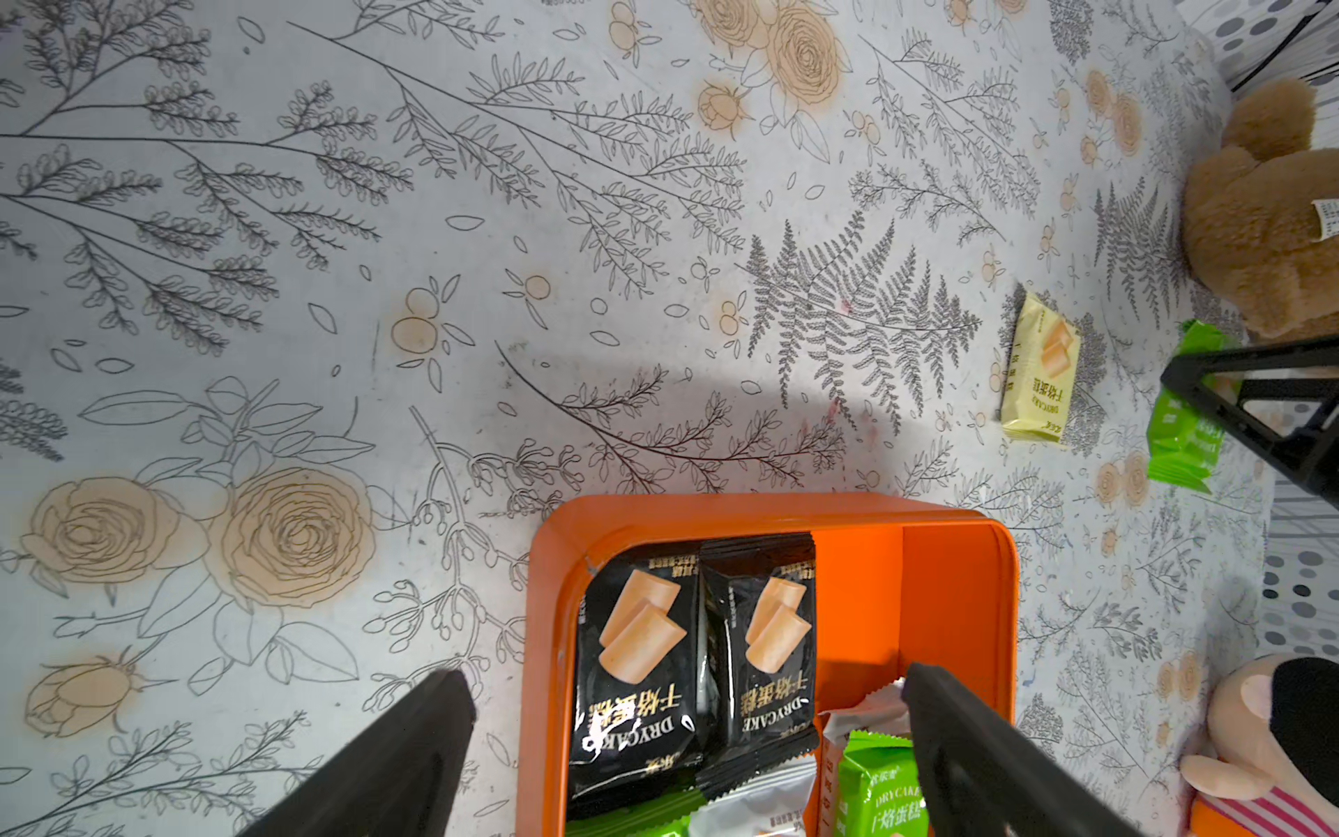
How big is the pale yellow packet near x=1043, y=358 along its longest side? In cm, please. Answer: About 7.1cm, I think.
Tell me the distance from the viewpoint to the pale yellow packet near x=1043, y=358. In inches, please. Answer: Its depth is about 10.7in.
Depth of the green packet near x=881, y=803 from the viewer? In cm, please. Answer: Approximately 20.0cm.
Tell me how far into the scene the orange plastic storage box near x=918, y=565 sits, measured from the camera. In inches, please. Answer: The camera is 9.2in from the orange plastic storage box near x=918, y=565.
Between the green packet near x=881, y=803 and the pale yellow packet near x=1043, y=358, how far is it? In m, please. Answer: 0.237m
